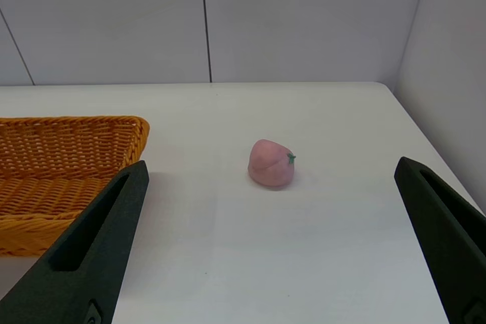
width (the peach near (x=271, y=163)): 5.5 cm
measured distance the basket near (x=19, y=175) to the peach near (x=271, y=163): 32.5 cm
